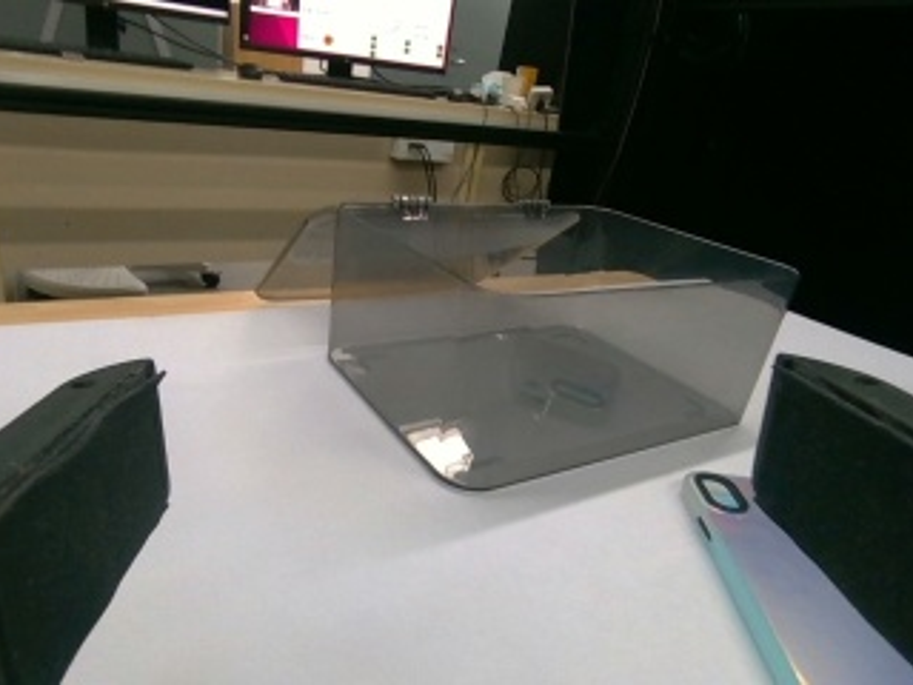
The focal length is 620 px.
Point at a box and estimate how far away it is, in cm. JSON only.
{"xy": [554, 332], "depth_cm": 26.7}
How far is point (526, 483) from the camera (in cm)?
30.0
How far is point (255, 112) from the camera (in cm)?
110.8
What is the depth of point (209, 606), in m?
0.210
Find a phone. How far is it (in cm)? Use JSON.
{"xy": [820, 646], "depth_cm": 22.6}
